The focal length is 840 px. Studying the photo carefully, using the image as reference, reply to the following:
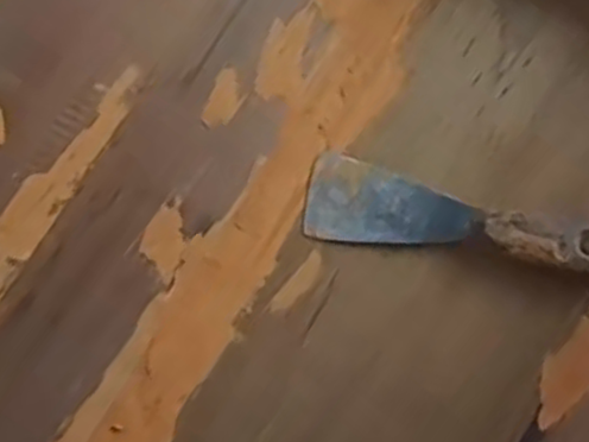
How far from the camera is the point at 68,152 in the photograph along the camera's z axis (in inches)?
18.23

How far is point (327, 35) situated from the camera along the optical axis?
1.538 feet

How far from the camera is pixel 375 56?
0.464 m

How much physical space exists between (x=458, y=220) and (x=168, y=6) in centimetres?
20.1

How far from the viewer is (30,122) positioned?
468mm

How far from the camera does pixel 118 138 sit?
1.527ft

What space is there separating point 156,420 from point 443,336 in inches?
6.12

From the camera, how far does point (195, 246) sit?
1.480 feet

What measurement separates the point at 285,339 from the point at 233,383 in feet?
0.117

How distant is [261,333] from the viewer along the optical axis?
1.456ft

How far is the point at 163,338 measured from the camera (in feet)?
1.464

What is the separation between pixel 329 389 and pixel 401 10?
0.695 feet

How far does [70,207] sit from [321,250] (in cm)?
13.8

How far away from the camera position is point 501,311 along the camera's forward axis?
43.8 centimetres

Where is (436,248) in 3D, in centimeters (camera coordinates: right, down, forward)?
(7.5, 1.5, 44.3)

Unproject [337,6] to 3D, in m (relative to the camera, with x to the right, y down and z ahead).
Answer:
(0.024, -0.120, 0.471)

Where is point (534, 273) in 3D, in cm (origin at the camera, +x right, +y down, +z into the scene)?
(12.6, 2.8, 43.9)

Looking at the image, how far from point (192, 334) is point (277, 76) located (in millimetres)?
148
